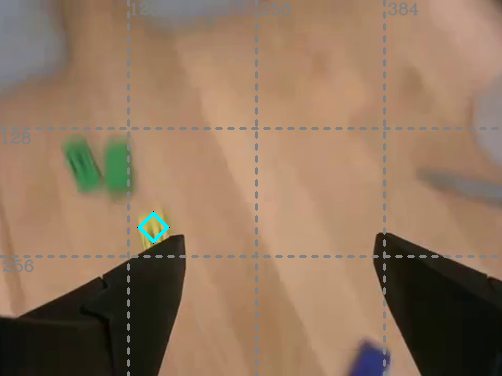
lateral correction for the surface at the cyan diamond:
left
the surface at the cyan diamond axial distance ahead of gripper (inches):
5.7
